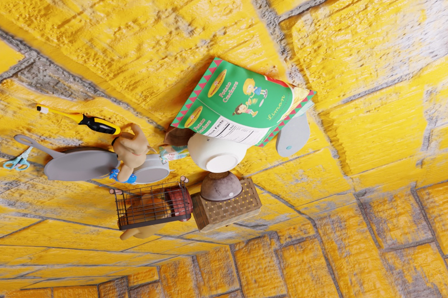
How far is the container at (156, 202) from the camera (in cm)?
121.6
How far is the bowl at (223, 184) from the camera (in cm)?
128.6
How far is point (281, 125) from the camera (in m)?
0.97
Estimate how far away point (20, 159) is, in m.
0.91
